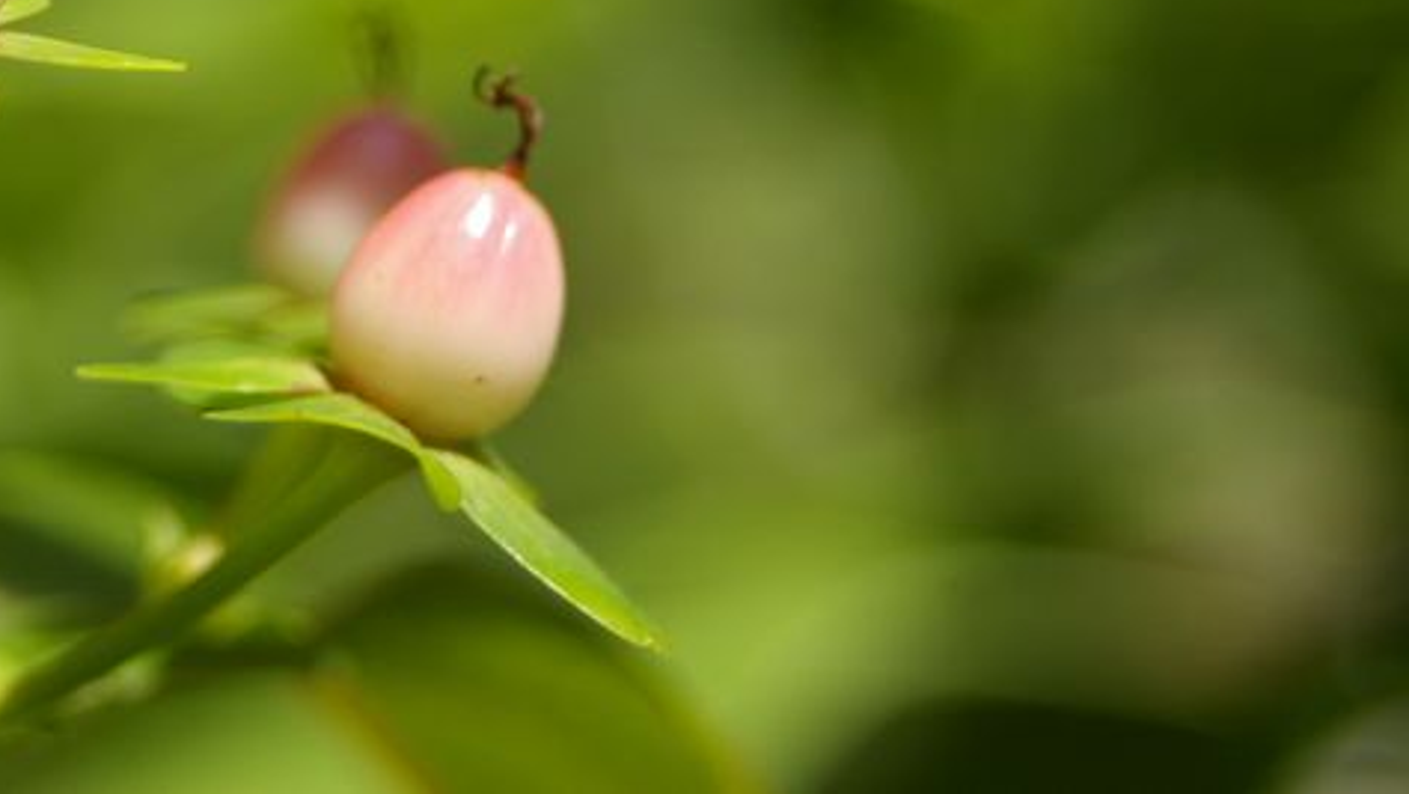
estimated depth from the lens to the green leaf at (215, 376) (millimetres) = 197
